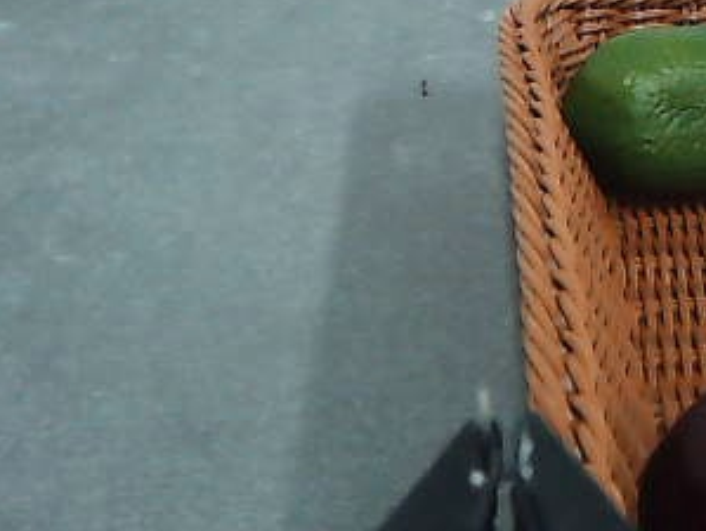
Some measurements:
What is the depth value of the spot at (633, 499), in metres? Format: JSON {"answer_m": 0.229}
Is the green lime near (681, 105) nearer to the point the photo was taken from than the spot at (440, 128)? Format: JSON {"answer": true}
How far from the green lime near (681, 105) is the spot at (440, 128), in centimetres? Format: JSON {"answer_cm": 12.9}
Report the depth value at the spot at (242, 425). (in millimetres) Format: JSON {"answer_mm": 308}
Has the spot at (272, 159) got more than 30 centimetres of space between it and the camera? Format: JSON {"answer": true}
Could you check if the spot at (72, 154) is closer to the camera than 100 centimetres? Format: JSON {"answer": true}
